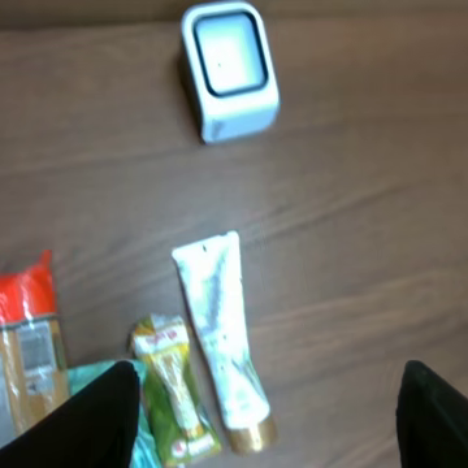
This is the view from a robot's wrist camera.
Q1. If the image were rotated 180 degrees in its own plane, which side of the green packet near column 180, row 423 would the long orange-red package near column 21, row 388 be on, left or right?
(A) right
(B) left
A1. (A) right

Q2. A vertical partition drawn in the image halfway between the green packet near column 180, row 423 and the long orange-red package near column 21, row 388 splits the picture in two. Which part holds the green packet near column 180, row 423: left or right?
(A) left
(B) right
A2. (B) right

